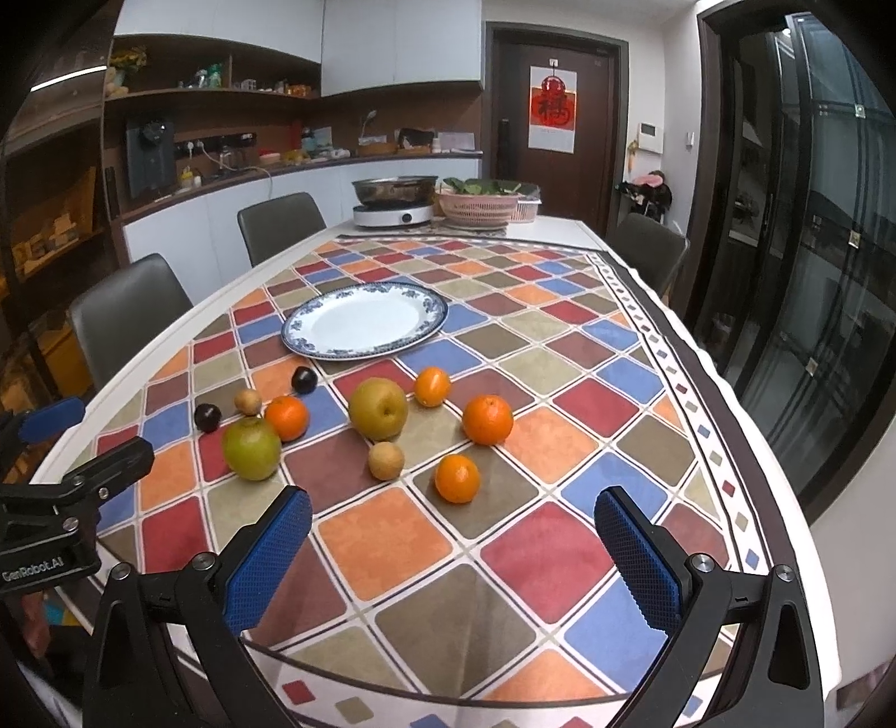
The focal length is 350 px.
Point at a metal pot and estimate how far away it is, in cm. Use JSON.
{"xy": [390, 190], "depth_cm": 83.0}
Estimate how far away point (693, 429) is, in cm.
28.3
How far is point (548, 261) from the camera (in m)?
0.67
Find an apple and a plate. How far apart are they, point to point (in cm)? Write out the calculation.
Apple: pixel (378, 405), depth ~ 25.1 cm
Plate: pixel (365, 320), depth ~ 44.0 cm
Gap across the image ~ 11.8 cm
Depth gap = 44.0 - 25.1 = 18.9 cm
Total distance = sqrt(gap across the image**2 + depth gap**2) = sqrt(11.8**2 + 18.9**2) = 22.3 cm
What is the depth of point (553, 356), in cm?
37.8
